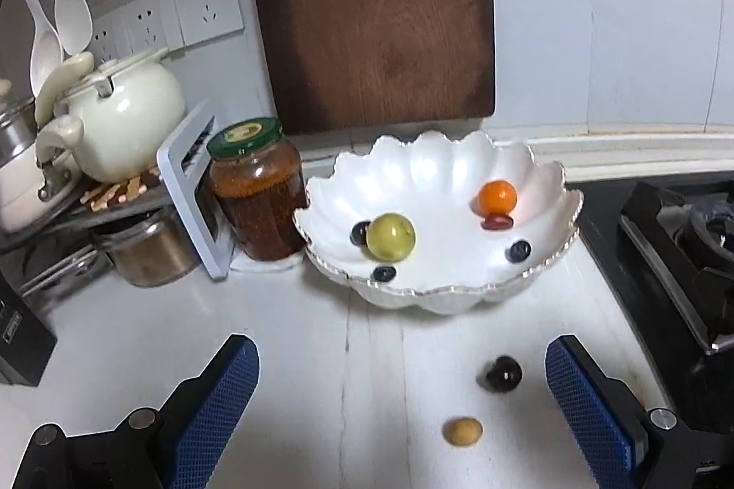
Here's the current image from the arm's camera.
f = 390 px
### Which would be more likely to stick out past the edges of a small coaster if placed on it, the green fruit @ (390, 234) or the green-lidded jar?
the green-lidded jar

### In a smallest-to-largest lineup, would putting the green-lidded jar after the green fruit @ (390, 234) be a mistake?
no

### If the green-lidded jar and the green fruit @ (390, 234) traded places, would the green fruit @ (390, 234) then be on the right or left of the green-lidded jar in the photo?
left

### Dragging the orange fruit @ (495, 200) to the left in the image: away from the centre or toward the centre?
toward the centre

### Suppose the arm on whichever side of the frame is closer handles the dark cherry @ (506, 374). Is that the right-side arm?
yes

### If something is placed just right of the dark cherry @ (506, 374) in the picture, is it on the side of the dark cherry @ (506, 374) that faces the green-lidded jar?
no

